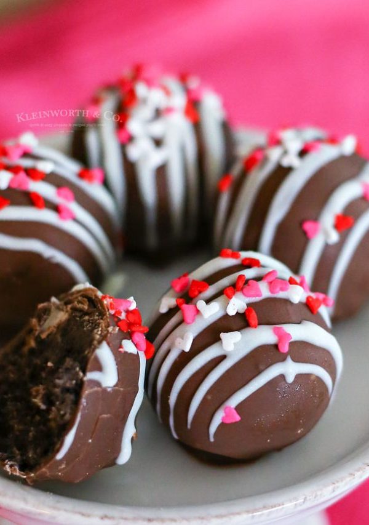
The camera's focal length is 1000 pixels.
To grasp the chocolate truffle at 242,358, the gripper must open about 4 cm.
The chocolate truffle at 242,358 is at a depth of 19 cm.
